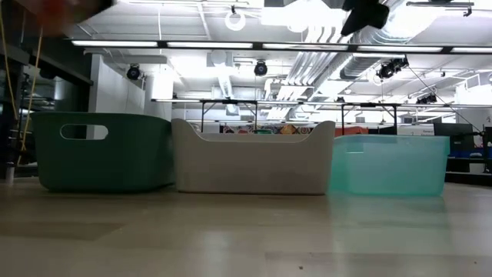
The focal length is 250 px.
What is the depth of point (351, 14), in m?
0.394
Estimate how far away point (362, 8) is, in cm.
39.4
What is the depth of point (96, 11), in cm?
29.5
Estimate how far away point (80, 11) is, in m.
0.293
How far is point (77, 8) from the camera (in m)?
0.295
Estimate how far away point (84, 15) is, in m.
0.290
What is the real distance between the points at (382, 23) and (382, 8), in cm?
4.3
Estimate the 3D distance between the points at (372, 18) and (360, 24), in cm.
2.2
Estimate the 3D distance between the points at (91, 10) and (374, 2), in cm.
40.2
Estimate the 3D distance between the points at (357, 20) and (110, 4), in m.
0.346
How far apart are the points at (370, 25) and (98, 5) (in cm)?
42.4
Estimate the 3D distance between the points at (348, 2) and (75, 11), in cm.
34.2
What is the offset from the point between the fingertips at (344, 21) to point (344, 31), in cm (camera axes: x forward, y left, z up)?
2.1, -0.9, -0.6
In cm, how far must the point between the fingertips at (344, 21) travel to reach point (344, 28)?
2.4
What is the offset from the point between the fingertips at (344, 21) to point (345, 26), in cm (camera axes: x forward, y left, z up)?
2.3, -1.1, 0.4
